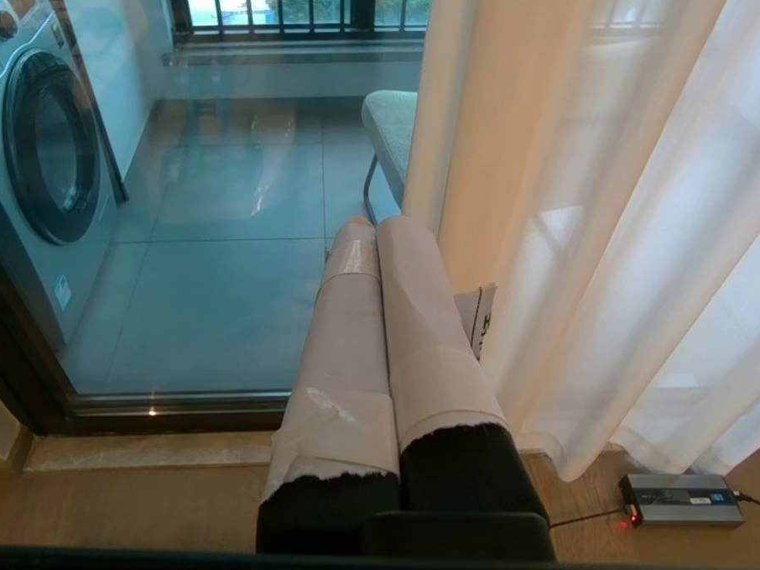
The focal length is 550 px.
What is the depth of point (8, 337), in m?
1.04
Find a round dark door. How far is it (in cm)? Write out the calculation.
Position in the image: (15, 147)
Edge pixels: (6, 153), (96, 141)
Size in the image = sqrt((96 - 6)^2 + (153 - 141)^2) = 91 px
True size: about 13.9 cm
Depth = focal length * true size / size in the image = 550 * 13.9 / 91 = 84.0 cm
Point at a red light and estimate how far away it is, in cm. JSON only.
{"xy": [634, 520], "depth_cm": 118.2}
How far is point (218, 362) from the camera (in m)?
1.20
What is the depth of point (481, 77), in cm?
49.6
